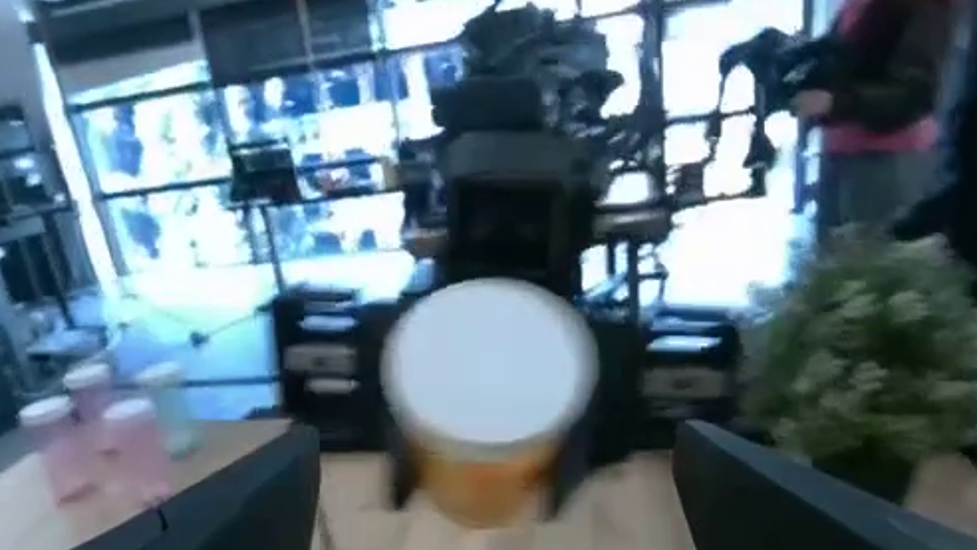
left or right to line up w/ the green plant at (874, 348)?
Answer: Right.
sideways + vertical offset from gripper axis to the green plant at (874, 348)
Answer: 10.8in right and 3.6in down.
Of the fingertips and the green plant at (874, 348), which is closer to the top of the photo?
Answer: The green plant at (874, 348).
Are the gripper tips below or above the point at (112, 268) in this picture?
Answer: Below.
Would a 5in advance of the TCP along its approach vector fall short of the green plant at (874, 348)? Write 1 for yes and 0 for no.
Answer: 1
